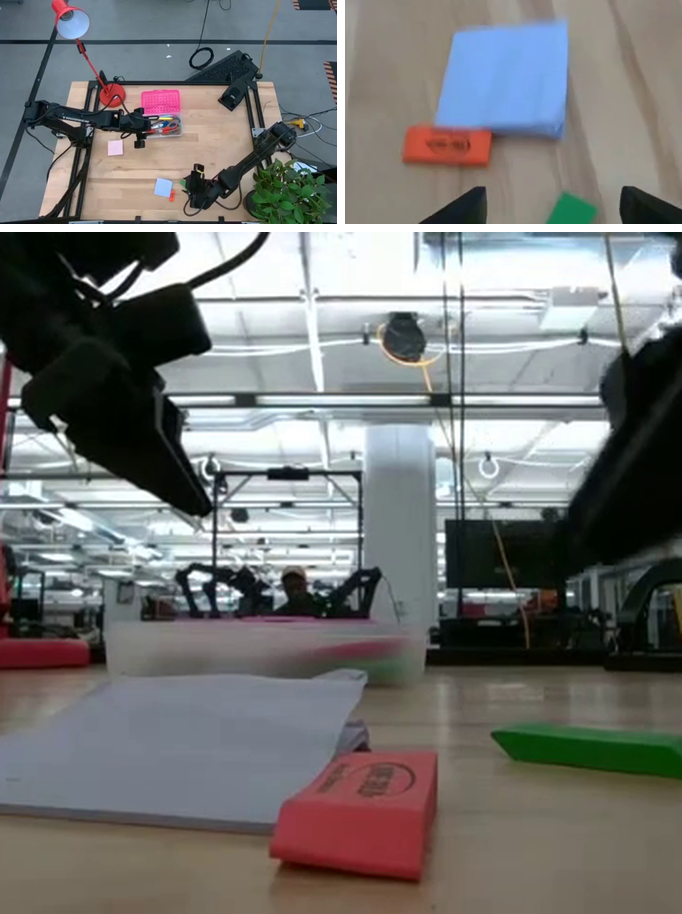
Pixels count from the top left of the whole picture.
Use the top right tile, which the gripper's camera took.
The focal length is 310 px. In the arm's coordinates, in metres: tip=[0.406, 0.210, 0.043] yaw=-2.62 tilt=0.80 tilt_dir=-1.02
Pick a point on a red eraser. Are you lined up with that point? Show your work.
Red eraser: pixel (447, 146)
Going straight down, the gripper lands at: (548, 222)
Gap right in the picture: about -0.054 m
Gap up in the picture: about 0.041 m
Picture right, in the arm's axes = (cos(yaw), sin(yaw)) = (cos(-2.62), sin(-2.62)) = (-0.867, -0.498)
Picture up, in the arm's axes = (-sin(yaw), cos(yaw)) = (0.498, -0.867)
Move = gap right * picture right + gap up * picture up = -0.054 * (-0.867, -0.498) + 0.041 * (0.498, -0.867) = (0.067, -0.009) m
New position = tip + move = (0.406, 0.210) + (0.067, -0.009) = (0.473, 0.201) m
Distance to move = sqrt(0.067^2 + (-0.009)^2) = 0.068 m
Lined up (within 0.02 m)? 0.068 >= 0.02, so no
